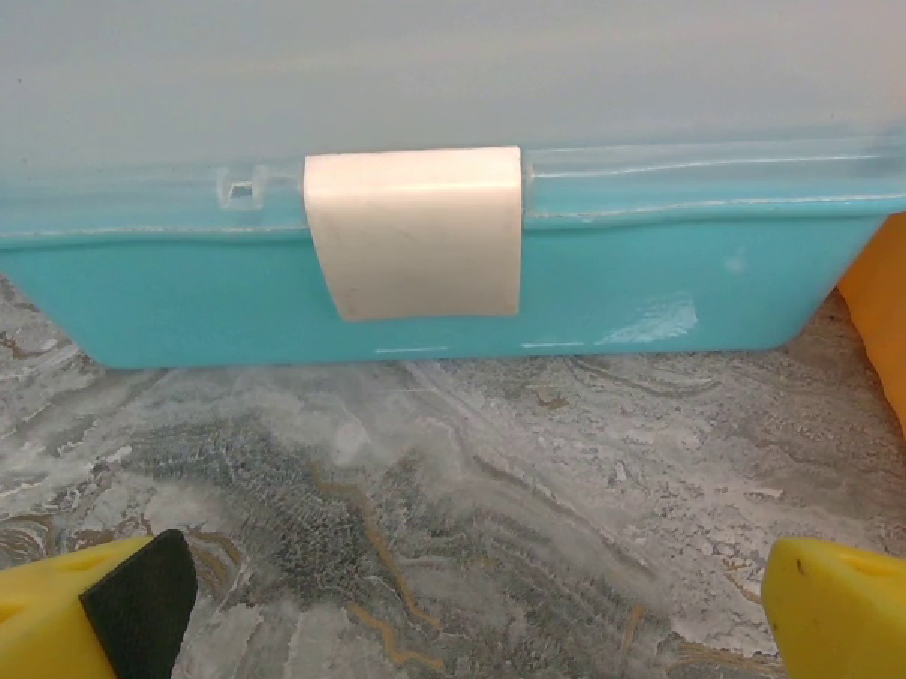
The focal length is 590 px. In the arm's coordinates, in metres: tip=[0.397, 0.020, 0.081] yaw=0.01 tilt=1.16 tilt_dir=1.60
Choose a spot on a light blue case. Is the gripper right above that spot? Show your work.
Light blue case: pixel (710, 246)
Going straight down, the gripper lands at: (478, 670)
Error right in the image ~ 0.061 m
Error up in the image ~ 0.084 m
Image right, in the arm's axes = (cos(yaw), sin(yaw)) = (cos(0.01), sin(0.01)) = (1.000, 0.010)
Image up, in the arm's axes = (-sin(yaw), cos(yaw)) = (-0.010, 1.000)
Move = error right * image right + error up * image up = 0.061 * (1.000, 0.010) + 0.084 * (-0.010, 1.000) = (0.060, 0.085) m
Target = tip + move = (0.397, 0.020) + (0.060, 0.085) = (0.457, 0.105) m
Distance to move = sqrt(0.060**2 + 0.085**2) = 0.104 m
Lined up (within 0.02 m)? 0.104 >= 0.02, so no
